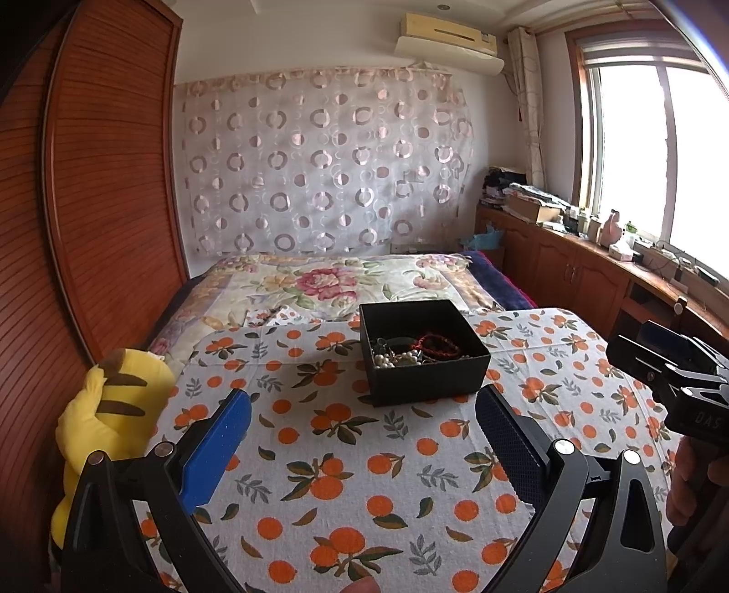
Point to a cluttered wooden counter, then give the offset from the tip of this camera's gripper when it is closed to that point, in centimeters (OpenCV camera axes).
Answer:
[588, 256], offset (118.3, -32.2, 98.3)

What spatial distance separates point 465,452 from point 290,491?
0.542 ft

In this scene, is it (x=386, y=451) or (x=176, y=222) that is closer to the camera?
(x=386, y=451)

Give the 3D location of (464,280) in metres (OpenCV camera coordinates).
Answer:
(0.475, -0.143, 1.266)

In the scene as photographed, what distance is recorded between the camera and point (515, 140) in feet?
6.02

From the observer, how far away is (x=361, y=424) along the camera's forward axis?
0.27 meters

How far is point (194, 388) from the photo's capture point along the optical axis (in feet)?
0.97

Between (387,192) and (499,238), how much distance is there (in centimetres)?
90.5

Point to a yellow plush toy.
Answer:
(111, 424)

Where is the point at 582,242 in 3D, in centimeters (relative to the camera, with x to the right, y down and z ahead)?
(124.0, -38.4, 120.3)

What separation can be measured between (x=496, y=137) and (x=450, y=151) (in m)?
0.50

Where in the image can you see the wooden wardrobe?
(104, 192)

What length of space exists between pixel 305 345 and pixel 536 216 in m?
1.75

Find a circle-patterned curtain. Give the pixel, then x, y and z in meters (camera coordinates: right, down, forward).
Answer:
[318, 160], at (-0.332, -1.090, 1.815)

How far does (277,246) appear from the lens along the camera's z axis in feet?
6.81

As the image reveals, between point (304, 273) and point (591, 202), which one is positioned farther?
point (591, 202)

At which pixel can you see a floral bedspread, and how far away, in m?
(336,283), 1.195 m

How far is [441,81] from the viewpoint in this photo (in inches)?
62.38

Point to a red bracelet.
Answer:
[438,345]

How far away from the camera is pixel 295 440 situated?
0.814 feet

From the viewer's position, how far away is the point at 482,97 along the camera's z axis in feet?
5.48

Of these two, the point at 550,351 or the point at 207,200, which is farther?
the point at 207,200

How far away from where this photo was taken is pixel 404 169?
6.346 feet
